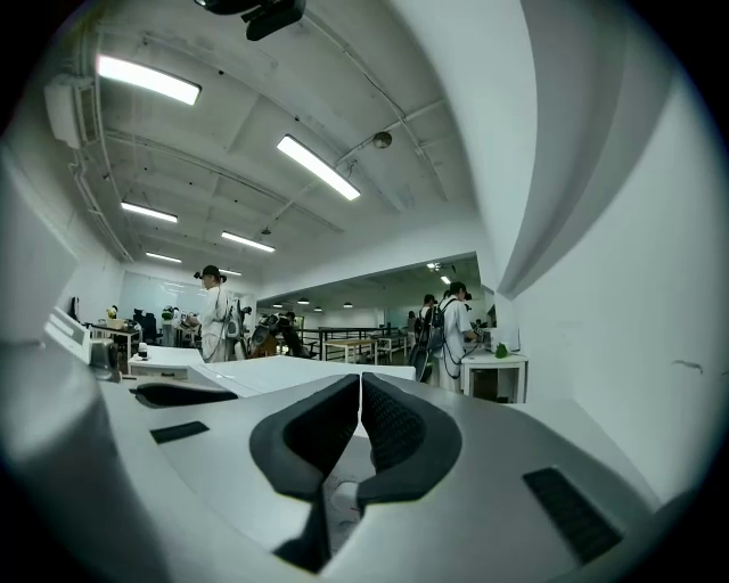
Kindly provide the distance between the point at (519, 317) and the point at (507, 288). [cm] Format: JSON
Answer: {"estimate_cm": 38}
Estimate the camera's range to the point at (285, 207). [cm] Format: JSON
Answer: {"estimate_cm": 248}
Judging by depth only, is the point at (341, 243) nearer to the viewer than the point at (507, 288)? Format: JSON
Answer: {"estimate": false}
